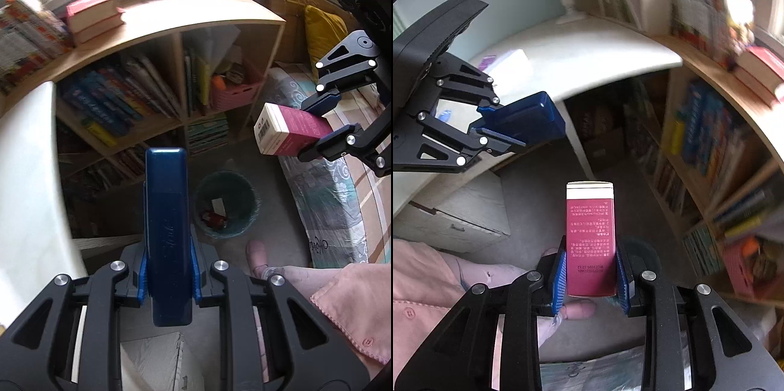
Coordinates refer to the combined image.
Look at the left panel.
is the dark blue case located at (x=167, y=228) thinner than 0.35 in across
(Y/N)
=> N
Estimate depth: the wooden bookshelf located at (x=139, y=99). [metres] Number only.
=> 0.510
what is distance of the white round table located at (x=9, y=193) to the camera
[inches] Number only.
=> 7.4
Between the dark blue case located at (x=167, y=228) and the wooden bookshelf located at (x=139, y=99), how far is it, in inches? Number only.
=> 20.7
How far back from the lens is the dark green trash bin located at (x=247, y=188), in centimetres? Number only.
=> 64.4
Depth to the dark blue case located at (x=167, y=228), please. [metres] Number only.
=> 0.080
